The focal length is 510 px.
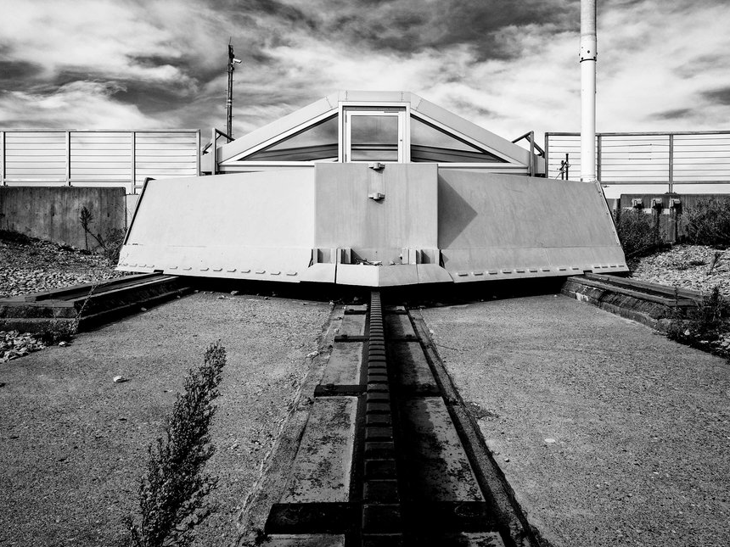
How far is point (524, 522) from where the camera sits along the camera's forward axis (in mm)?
1343

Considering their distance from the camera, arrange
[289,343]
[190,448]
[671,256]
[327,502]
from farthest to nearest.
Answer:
[671,256] → [289,343] → [327,502] → [190,448]

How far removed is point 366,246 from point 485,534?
431cm

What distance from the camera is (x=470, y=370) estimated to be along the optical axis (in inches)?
115

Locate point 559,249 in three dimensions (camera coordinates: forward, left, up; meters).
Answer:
(6.58, -2.55, 0.31)

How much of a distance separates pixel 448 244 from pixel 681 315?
2.39m

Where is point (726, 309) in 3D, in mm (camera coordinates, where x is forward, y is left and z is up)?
(3974, -2874, -290)

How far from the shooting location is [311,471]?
1521mm

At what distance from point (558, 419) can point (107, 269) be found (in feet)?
25.6

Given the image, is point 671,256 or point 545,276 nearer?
point 545,276

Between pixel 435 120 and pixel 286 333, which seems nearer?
pixel 286 333

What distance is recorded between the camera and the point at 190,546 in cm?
126

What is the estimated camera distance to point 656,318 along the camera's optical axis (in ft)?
13.7

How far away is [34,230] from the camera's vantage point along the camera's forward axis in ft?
35.7

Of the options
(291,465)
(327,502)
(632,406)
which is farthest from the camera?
(632,406)

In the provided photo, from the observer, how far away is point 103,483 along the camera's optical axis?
1.60 m

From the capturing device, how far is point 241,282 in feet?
20.8

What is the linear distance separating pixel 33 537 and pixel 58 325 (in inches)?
112

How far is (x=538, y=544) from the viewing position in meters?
1.25

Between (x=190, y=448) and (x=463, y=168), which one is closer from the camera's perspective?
(x=190, y=448)

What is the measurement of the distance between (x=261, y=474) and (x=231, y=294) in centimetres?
463

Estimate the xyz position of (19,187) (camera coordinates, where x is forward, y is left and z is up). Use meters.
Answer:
(10.95, 7.37, 1.83)

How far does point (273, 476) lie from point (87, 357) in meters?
2.21
